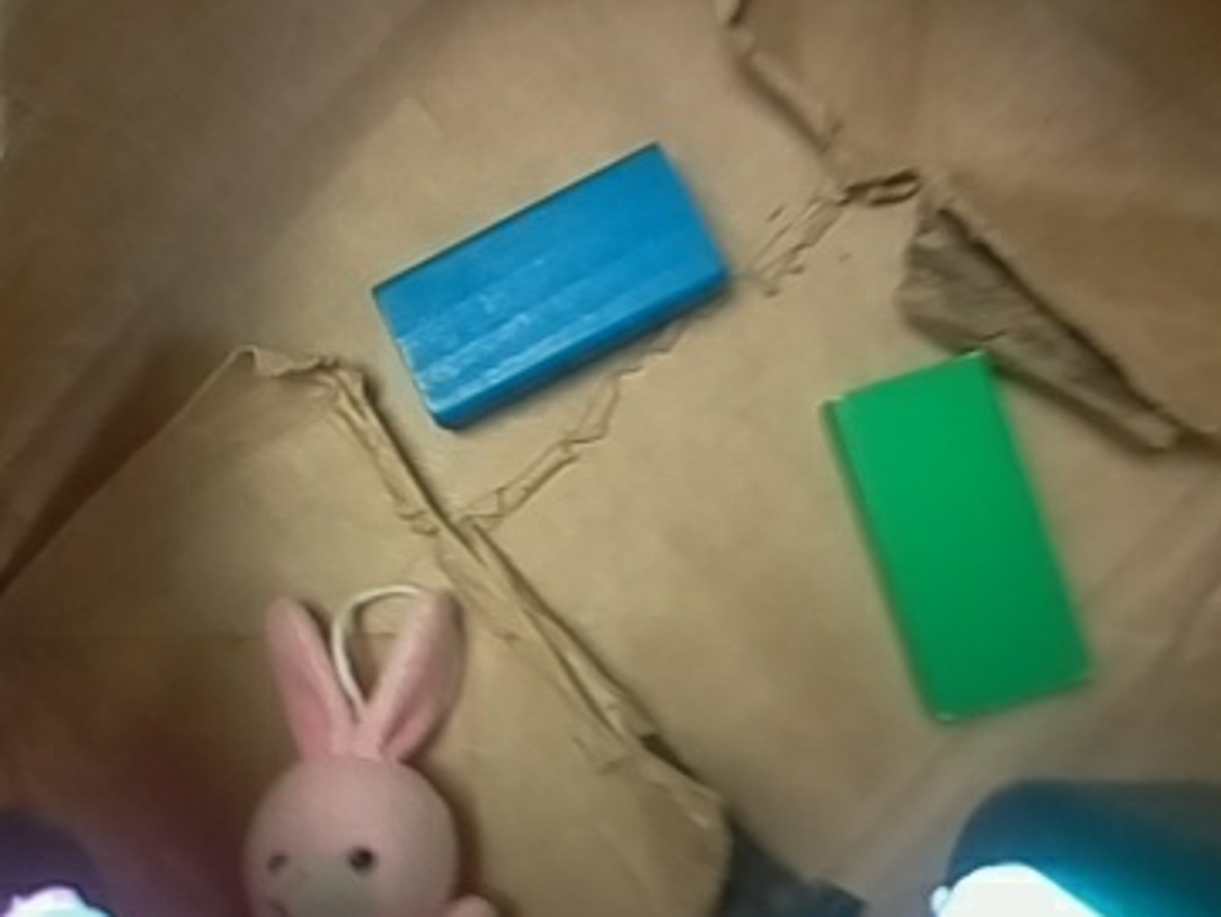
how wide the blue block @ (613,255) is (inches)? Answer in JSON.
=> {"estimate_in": 1.3}
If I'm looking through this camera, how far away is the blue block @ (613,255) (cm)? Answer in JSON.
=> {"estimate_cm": 21.1}
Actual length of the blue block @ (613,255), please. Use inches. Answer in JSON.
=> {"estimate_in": 2.4}
